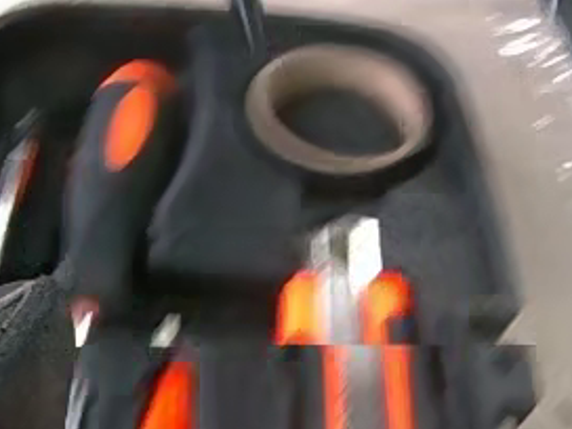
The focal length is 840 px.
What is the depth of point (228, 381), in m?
0.173
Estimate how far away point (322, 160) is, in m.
0.213
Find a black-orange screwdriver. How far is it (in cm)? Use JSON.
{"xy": [125, 160], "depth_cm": 20.5}
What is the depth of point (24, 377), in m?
0.079
